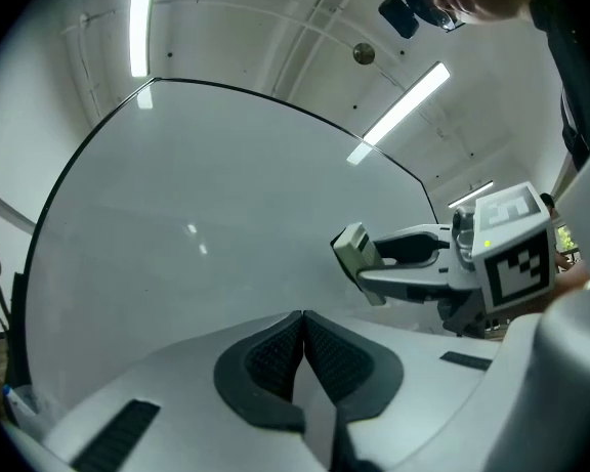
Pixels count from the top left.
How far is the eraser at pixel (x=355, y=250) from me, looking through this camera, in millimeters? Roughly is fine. 162
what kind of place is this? an indoor room with a large whiteboard
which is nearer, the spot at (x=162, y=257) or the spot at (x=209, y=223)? spot at (x=162, y=257)
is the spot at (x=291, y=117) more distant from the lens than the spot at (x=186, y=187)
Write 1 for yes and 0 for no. 1
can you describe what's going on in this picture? a wrist camera looks past a pair of closed black gripper fingers toward a big whiteboard with a dark frame. on the right, another gripper with a black and white marker cube on it is holding a small pale and dark block near the board. the room has a white ceiling with long bright lights, and part of a person shows at the top right.
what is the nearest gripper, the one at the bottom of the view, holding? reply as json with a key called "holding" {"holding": null}
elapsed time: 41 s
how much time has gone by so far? 41 s
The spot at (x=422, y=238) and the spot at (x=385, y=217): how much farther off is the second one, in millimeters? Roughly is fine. 226
